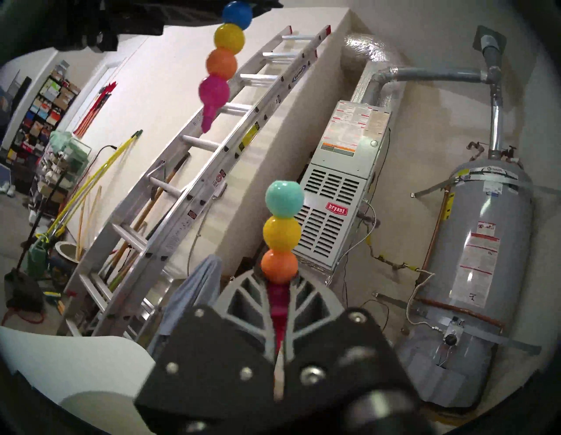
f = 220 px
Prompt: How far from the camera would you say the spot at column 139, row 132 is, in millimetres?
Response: About 1836 mm

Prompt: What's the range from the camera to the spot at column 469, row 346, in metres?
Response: About 0.802 m

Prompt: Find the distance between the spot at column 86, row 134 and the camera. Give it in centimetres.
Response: About 224.9 cm

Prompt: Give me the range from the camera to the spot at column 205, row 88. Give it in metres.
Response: About 0.106 m

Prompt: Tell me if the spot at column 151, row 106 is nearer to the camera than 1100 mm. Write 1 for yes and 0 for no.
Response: 0

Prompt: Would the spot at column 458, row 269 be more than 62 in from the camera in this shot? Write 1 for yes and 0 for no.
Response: 0

